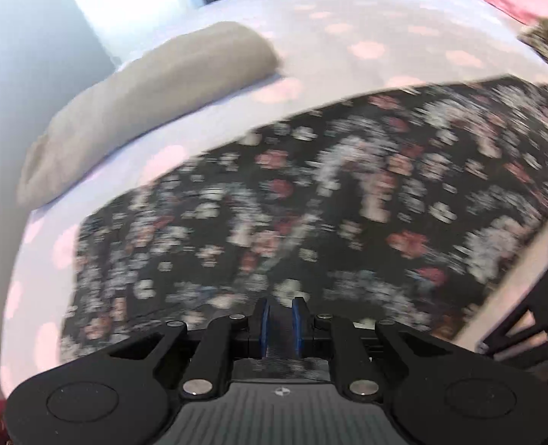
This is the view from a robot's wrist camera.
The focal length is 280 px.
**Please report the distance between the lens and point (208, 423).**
4.9 cm

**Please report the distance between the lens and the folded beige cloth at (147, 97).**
38.7 cm

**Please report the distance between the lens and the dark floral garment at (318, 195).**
25.2 cm

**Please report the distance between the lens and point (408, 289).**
18.6 cm

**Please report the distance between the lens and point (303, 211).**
24.9 cm

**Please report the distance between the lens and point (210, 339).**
8.1 cm

